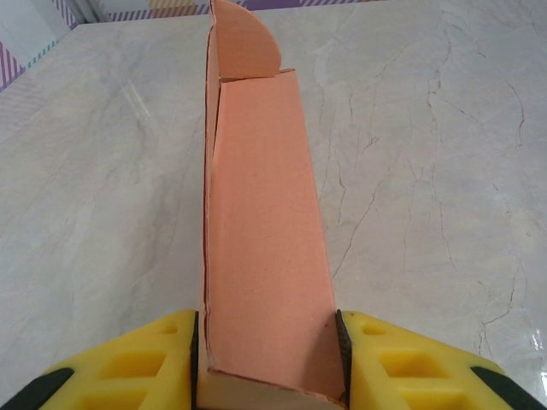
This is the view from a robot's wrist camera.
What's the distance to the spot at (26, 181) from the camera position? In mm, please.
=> around 316 millimeters
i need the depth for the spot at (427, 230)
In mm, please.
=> around 213 millimeters
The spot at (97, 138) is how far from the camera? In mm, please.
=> around 339 millimeters
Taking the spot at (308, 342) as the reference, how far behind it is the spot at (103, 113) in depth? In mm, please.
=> around 282 millimeters
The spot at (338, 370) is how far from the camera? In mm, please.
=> around 80 millimeters
